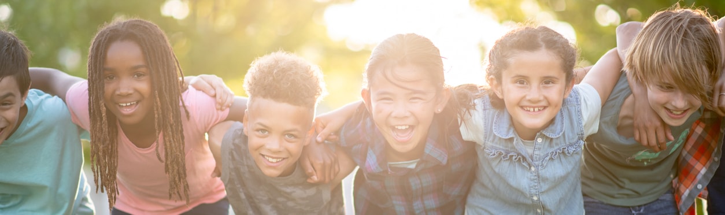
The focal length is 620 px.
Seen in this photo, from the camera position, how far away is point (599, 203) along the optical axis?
338 cm

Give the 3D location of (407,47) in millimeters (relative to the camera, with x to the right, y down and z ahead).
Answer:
(221, -292, 3012)

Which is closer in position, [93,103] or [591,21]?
[93,103]

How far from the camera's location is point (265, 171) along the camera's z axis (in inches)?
120

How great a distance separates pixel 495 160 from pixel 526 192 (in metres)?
0.21

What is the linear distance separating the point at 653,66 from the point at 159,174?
2.59m

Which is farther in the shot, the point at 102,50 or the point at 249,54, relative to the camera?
the point at 249,54

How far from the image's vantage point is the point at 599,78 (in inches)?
125

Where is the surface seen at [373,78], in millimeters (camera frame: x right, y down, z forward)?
(52, -143, 3027)

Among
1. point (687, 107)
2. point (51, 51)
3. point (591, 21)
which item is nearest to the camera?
point (687, 107)

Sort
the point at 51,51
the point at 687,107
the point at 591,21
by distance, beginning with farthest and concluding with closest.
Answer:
the point at 51,51 → the point at 591,21 → the point at 687,107

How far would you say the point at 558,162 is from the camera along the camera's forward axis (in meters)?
2.99

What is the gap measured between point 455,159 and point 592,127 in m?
0.70

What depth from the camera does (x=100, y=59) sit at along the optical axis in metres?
3.01

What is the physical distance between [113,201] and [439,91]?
5.88 feet

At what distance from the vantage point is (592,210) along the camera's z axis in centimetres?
340

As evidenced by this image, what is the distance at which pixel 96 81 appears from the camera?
9.95ft

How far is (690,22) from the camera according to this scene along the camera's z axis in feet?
9.82

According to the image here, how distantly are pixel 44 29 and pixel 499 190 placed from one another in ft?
22.9

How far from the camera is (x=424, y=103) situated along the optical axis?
296 cm

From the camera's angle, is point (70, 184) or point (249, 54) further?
point (249, 54)

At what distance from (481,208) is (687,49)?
4.05 feet

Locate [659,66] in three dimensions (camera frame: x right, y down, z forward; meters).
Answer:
(1.41, -0.19, 2.93)
